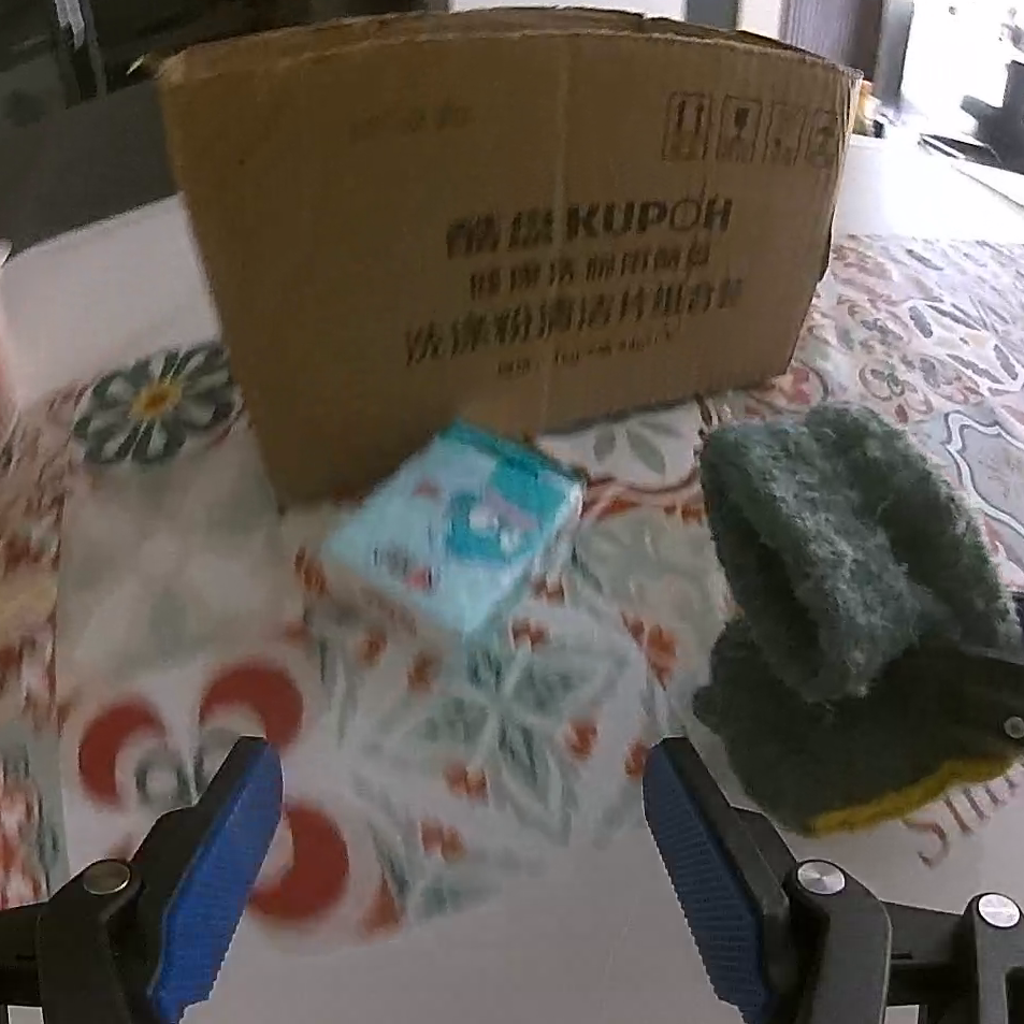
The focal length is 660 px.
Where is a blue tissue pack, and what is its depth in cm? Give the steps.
Position in the image: (455, 534)
Edge pixels: (386, 480), (522, 590)
Apparent size = sqrt((522 - 386)**2 + (590 - 480)**2) = 175 px
True size ~ 5.4 cm
Depth = focal length * true size / apparent size = 660 * 5.4 / 175 = 20.4 cm
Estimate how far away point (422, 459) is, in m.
0.208
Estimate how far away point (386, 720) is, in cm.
18.6
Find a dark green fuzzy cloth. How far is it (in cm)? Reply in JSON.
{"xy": [848, 549], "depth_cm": 12.1}
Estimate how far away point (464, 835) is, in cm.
16.6
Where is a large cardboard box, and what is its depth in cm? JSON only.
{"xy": [508, 219], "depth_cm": 17.1}
